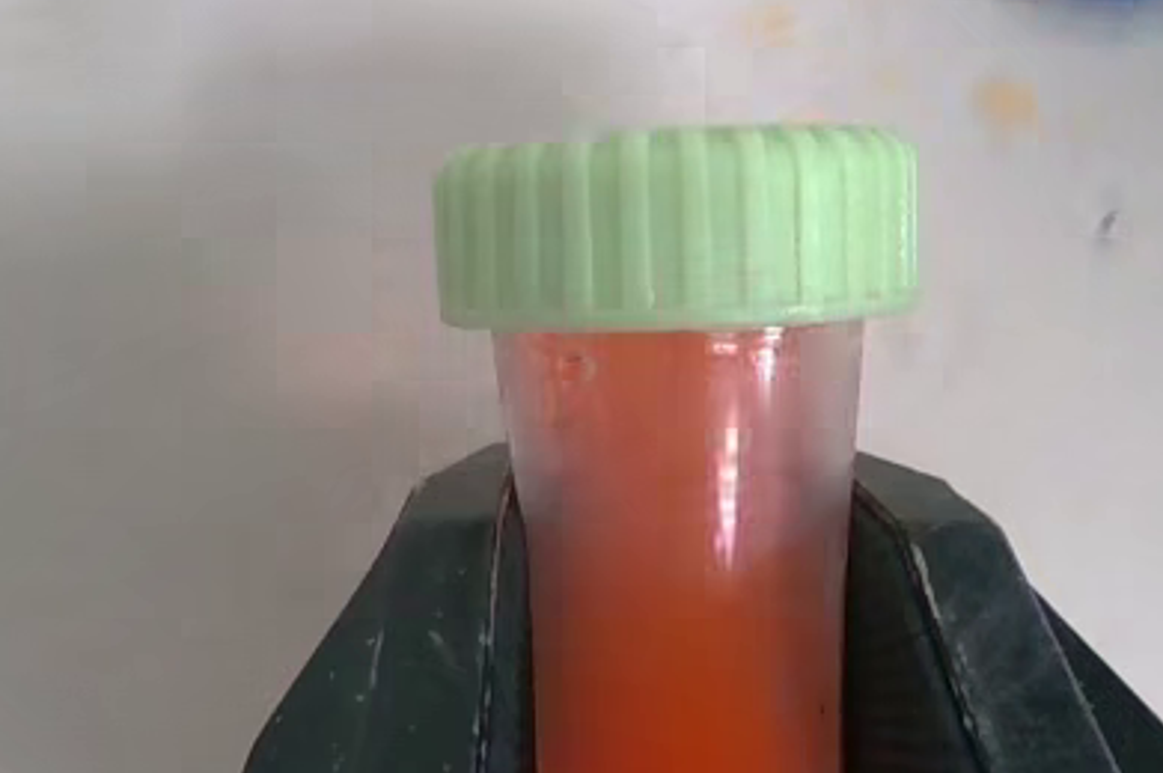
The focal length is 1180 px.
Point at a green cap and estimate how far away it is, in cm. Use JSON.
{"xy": [679, 230], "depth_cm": 7.3}
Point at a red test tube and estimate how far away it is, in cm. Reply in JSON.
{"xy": [682, 649], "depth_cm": 7.7}
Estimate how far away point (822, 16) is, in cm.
14.1
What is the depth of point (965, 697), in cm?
6.5
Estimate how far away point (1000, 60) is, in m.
0.144
